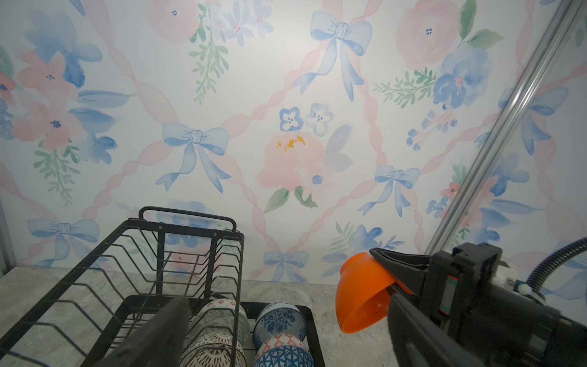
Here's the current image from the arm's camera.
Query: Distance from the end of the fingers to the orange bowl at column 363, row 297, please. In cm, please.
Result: About 15.8 centimeters.
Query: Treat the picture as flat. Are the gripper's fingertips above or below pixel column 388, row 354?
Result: The gripper's fingertips appear above pixel column 388, row 354 in the picture.
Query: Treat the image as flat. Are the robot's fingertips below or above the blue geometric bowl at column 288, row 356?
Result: In the image, the robot's fingertips are above the blue geometric bowl at column 288, row 356.
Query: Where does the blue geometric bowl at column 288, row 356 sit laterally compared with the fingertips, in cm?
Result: Probably 0.2 centimeters right.
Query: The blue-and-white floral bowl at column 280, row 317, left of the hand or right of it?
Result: Left.
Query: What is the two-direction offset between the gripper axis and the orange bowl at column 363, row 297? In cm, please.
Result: Move the gripper 8.2 centimeters right and 10.6 centimeters down.
